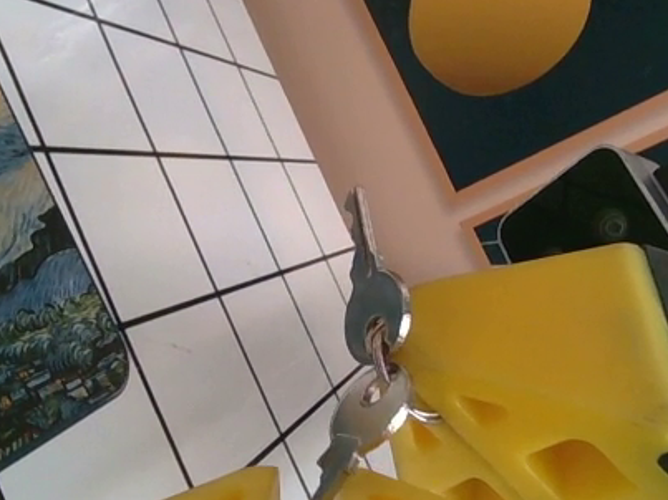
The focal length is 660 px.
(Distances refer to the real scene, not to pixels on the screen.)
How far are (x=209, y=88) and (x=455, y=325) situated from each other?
0.483m

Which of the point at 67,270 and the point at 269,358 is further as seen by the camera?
the point at 269,358

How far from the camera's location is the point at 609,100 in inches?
25.84

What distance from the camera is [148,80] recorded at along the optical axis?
0.455 meters

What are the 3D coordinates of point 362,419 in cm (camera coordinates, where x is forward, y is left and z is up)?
(9.2, -0.4, -2.4)

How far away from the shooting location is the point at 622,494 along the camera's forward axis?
0.086 metres

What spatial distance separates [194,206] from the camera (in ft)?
1.446

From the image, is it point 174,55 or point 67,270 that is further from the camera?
point 174,55

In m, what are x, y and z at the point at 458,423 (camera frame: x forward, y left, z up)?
(0.091, -0.017, -0.024)

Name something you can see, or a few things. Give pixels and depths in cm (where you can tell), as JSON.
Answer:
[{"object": "enclosure walls", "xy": [632, 55], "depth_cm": 64.6}, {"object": "small ring", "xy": [380, 355]}]

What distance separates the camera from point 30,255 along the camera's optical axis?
192mm

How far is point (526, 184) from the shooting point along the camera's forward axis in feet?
2.262

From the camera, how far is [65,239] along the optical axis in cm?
20.8

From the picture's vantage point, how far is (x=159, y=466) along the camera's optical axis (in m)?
0.308

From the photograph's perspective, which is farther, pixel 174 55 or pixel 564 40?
pixel 564 40

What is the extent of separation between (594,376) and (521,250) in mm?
107

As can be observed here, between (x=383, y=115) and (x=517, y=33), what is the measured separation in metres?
0.159

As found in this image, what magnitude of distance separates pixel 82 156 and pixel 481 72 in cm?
46.7
